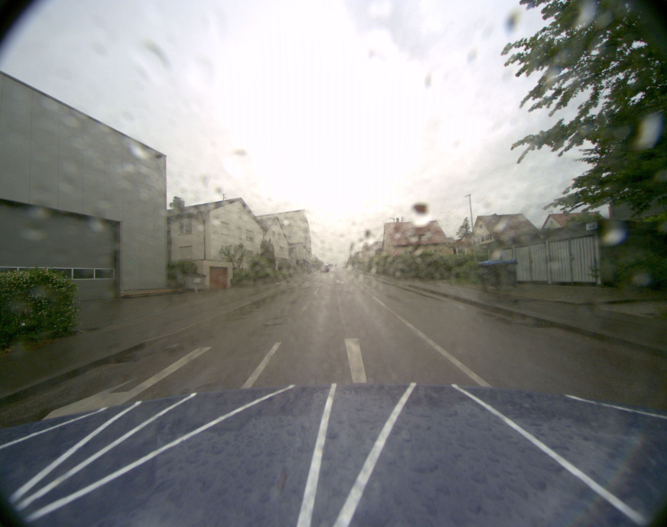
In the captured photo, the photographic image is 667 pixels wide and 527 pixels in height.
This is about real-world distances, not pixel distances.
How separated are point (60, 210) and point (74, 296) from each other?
11460mm

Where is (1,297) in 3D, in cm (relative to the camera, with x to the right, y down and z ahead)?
(-663, 62, 466)

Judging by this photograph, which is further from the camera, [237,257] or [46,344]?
[237,257]

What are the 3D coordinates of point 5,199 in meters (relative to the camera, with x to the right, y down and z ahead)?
(-15.22, -3.07, 10.81)

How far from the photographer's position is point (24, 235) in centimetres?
1156

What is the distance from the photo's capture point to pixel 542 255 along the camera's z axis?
10015 mm

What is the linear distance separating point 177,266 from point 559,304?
2267cm

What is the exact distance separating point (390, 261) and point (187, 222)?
22500 mm

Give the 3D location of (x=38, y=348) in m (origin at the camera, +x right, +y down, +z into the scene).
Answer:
(-6.46, 1.79, 5.11)

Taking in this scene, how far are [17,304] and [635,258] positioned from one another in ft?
53.2

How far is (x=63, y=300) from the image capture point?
18.0 feet

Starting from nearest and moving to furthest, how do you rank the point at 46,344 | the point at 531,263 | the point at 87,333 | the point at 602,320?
the point at 46,344
the point at 602,320
the point at 87,333
the point at 531,263

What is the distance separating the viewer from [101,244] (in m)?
14.5

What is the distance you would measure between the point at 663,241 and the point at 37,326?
17832 mm

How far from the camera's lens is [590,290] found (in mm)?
8518

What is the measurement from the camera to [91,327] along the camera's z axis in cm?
706

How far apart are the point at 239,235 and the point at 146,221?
12.9 metres

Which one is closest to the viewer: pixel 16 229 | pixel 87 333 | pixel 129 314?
pixel 87 333

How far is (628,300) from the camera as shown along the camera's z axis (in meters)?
6.88

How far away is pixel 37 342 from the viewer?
508cm

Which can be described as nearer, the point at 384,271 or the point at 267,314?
the point at 267,314

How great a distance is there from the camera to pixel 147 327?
7003 millimetres

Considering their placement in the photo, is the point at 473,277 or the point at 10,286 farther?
the point at 473,277
